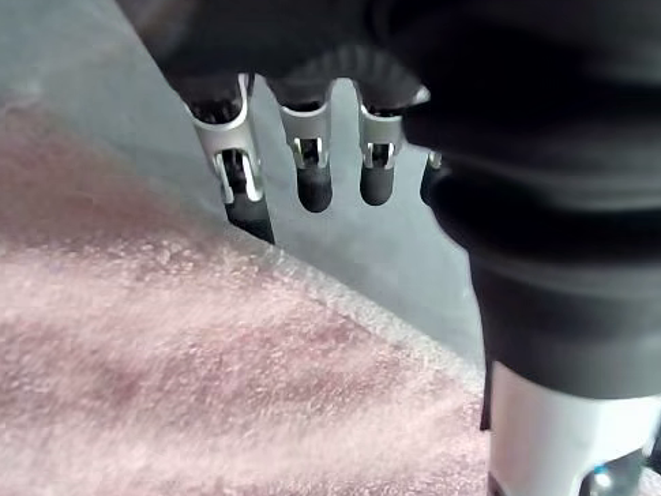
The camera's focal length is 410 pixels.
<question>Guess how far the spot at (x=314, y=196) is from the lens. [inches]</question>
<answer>6.5</answer>
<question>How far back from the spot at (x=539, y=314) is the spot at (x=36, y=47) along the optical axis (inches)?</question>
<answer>5.1</answer>
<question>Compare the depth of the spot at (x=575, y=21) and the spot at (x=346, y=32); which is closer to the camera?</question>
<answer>spot at (x=575, y=21)</answer>
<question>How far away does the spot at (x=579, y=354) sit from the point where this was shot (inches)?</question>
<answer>2.4</answer>
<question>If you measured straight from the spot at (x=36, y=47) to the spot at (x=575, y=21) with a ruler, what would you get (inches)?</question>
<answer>8.6</answer>
